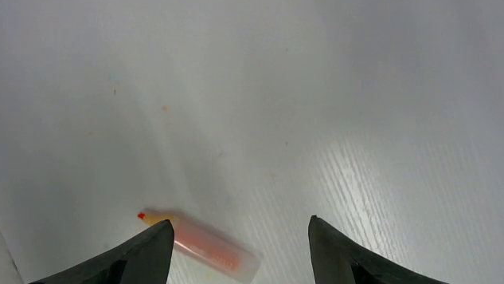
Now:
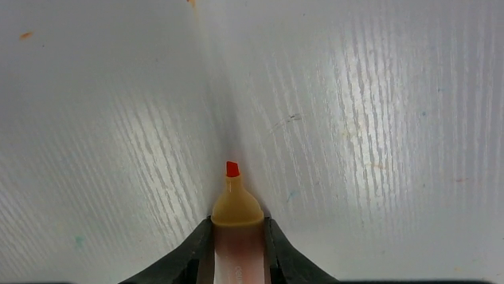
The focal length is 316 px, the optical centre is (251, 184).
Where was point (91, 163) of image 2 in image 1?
[118, 197]
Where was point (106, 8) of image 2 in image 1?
[128, 119]
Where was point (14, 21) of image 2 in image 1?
[87, 131]
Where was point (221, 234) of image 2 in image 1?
moved
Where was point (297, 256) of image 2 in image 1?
on the gripper
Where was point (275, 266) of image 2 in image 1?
on the gripper
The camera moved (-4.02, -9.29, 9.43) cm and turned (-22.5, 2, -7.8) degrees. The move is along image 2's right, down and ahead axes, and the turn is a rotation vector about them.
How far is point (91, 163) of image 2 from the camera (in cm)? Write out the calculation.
Match in image 1: (118, 197)
Lens distortion: small
With the camera's turn undone = (118, 197) rotated by (22.5, -2, 7.8) degrees = (102, 46)
Parallax in y = 46 - 163 = -117 px
Pixels from centre = 46 - 184 = -138 px
Depth = (focal length × move down - pixels from centre × move ahead) / parallax = (316 × (-9.29) - (-138) × 9.43) / (-117) = (-2935.64 - (-1301.34)) / (-117) = -1634.3 / (-117) = 14.0 cm
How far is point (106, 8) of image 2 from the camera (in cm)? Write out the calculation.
Match in image 1: (128, 119)
Lens distortion: small
With the camera's turn undone = (128, 119) rotated by (22.5, -2, 7.8) degrees = (111, -55)
Parallax in y = -55 - 8 = -63 px
Pixels from centre = -55 - 184 = -239 px
Depth = (focal length × move down - pixels from centre × move ahead) / parallax = (316 × (-9.29) - (-239) × 9.43) / (-63) = (-2935.64 - (-2253.77)) / (-63) = -681.87 / (-63) = 10.8 cm
